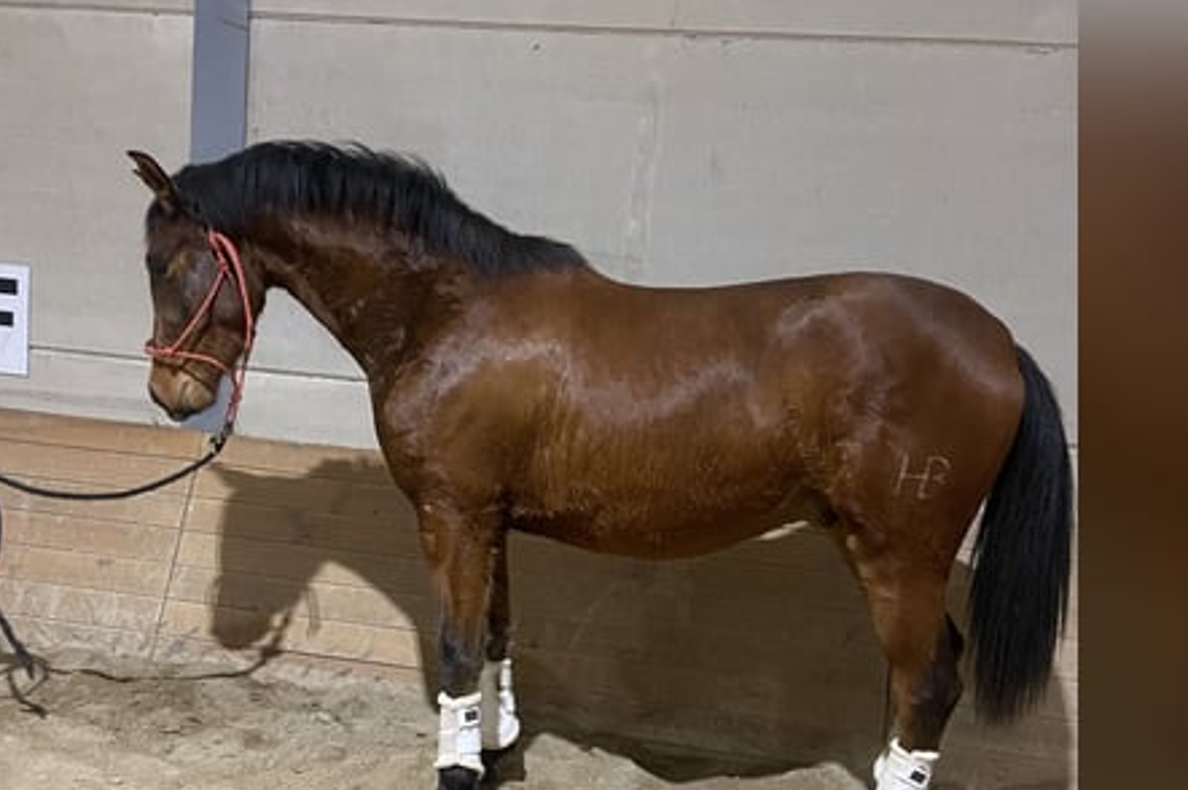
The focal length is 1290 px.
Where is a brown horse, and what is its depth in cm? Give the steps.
Pixel: (638, 425)
Edge pixels: (146, 240), (1065, 595)
Size in pixels = sqrt((1065 - 146)**2 + (595 - 240)**2) = 985 px
Real size ~ 215.3 cm
Distance from the camera = focal length * real size / size in pixels = 1290 * 215.3 / 985 = 282.0 cm
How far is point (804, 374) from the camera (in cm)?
269.5
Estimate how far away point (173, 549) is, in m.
3.951
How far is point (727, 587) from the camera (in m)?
3.544
